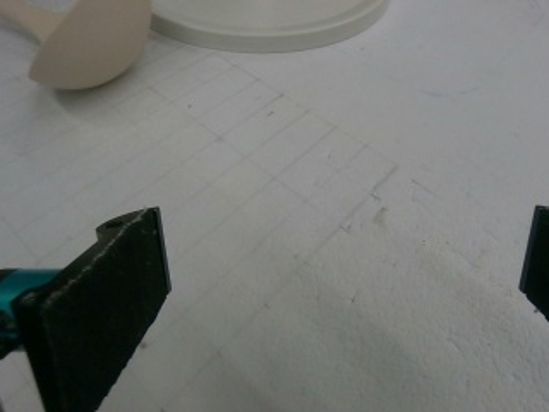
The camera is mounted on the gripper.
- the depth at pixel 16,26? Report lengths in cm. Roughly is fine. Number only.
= 25
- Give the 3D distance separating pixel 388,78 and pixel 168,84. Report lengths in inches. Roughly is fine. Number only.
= 5
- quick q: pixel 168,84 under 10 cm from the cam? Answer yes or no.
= No.
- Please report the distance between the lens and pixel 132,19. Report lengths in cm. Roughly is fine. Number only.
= 20
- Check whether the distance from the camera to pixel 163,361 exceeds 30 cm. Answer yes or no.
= No.
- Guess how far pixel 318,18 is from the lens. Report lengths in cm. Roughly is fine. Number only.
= 24
